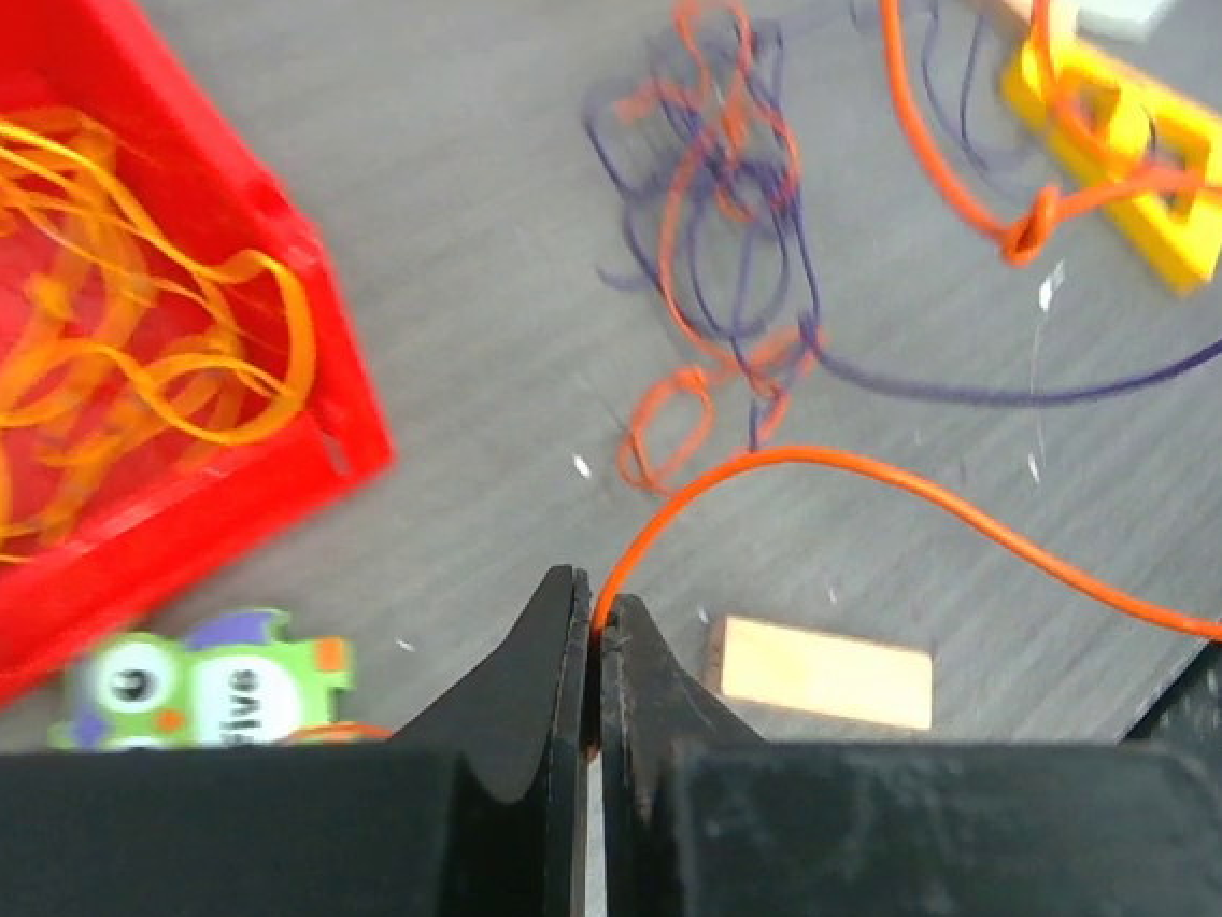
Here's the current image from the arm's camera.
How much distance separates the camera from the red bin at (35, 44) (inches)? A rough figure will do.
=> That's 10 in.
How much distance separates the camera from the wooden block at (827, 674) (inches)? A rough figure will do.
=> That's 12 in.
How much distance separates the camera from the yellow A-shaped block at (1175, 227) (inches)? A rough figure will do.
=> That's 16 in.
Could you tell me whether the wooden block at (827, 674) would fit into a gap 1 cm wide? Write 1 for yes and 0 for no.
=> 0
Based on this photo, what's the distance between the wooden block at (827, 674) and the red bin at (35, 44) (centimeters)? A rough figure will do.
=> Close to 30 cm.
